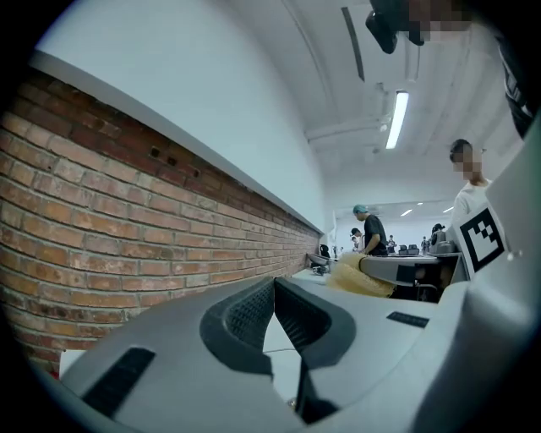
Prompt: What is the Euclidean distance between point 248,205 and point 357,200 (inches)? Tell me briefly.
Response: Just about 135.2 inches.

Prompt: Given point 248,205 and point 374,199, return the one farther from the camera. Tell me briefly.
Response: My answer is point 374,199.

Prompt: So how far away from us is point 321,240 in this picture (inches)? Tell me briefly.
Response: I'd say 123.9 inches.

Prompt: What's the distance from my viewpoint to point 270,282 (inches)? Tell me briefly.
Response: Its depth is about 3.9 inches.

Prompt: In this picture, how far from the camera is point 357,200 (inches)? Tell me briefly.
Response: It's 123.5 inches away.

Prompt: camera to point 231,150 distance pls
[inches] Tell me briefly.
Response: Somewhere near 20.3 inches.

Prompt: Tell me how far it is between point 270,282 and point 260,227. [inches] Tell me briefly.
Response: roughly 32.9 inches

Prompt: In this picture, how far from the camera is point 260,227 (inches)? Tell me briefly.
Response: 36.5 inches.

